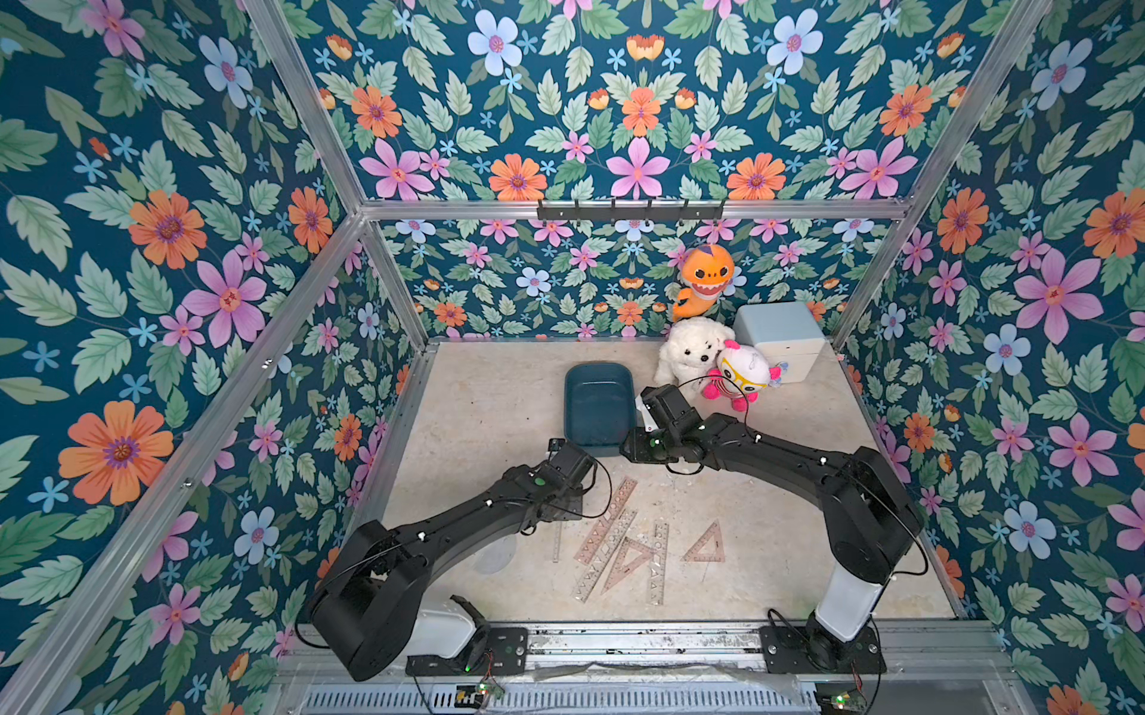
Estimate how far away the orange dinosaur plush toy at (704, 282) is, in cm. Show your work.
Real span ~ 10.5 cm
Opposite edges: (682, 278), (727, 286)
Span in pixels = sqrt((727 - 682)**2 + (286 - 278)**2) = 46 px
Focal length ~ 440 px
Distance from the camera = focal length * real span / span in pixels = 440 * 10.5 / 46 = 100.4 cm
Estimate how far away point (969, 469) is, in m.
0.84
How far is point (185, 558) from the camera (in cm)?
59.2
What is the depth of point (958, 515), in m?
0.87
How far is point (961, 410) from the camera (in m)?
0.85
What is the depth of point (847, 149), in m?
0.87
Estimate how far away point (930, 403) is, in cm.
92.8
